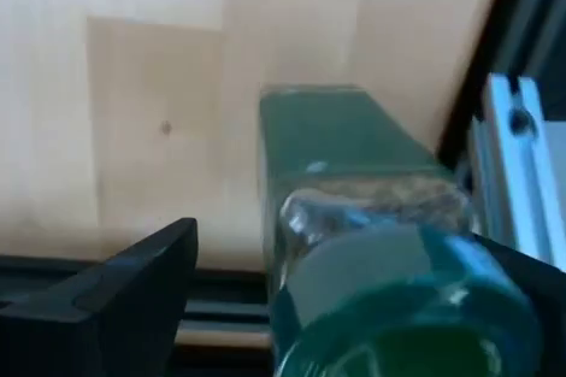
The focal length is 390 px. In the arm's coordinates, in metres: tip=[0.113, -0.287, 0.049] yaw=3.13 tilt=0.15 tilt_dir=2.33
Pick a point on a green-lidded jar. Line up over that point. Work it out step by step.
Green-lidded jar: pixel (387, 249)
Spot straight below the gripper: (273, 153)
Gap right in the picture ≈ 0.004 m
Gap up in the picture ≈ 0.030 m (measured in the arm's xy plane; from this camera angle, the point appears below the landing spot)
Picture right, in the arm's axes = (cos(yaw), sin(yaw)) = (cos(3.13), sin(3.13)) = (-1.000, 0.012)
Picture up, in the arm's axes = (-sin(yaw), cos(yaw)) = (-0.012, -1.000)
Move = gap right × picture right + gap up × picture up = 0.004 × (-1.000, 0.012) + 0.030 × (-0.012, -1.000) = (-0.004, -0.030) m
New position = tip + move = (0.113, -0.287) + (-0.004, -0.030) = (0.109, -0.317) m
Length of the move = √((-0.004)² + (-0.030)²) = 0.030 m
Lined up before moving (within 0.02 m)? 0.030 ≥ 0.02, so no
